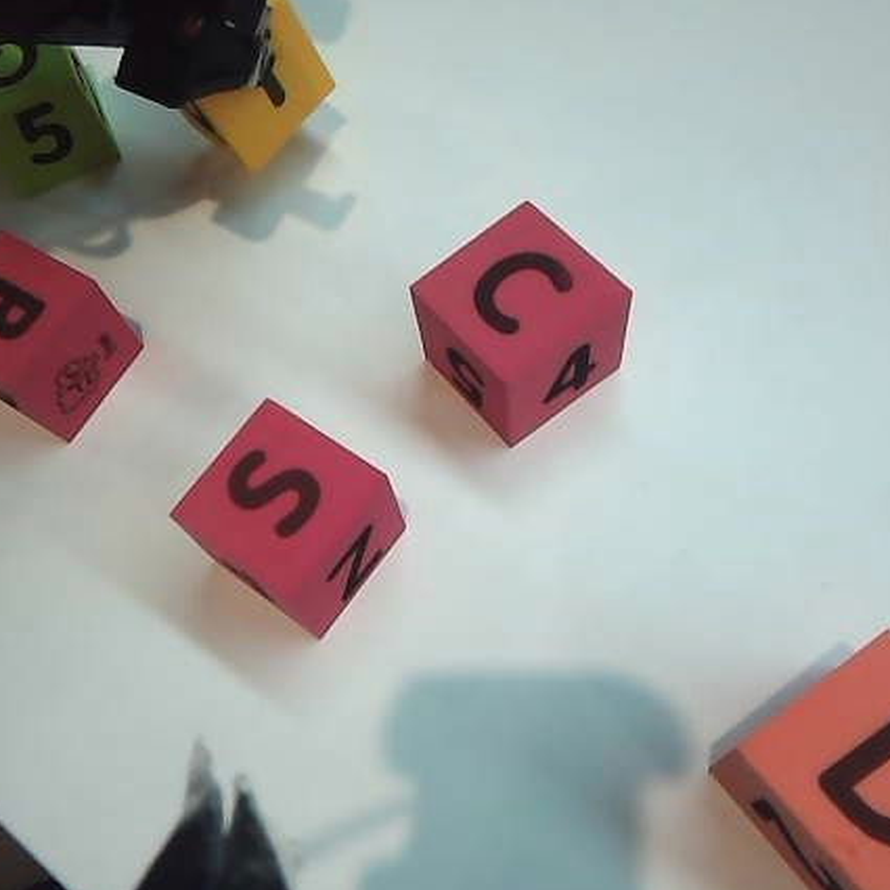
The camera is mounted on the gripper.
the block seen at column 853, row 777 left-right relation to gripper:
right
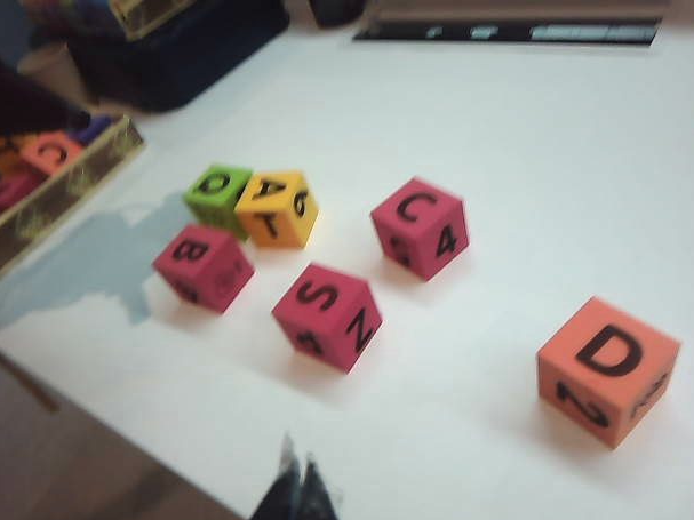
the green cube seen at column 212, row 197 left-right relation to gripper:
left
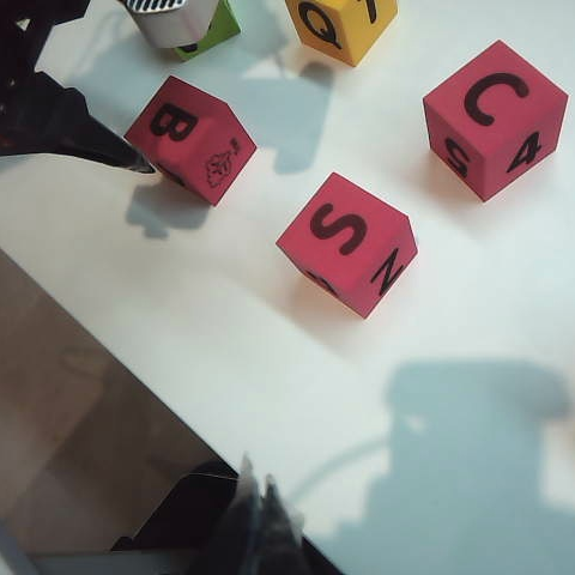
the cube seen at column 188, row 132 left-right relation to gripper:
left
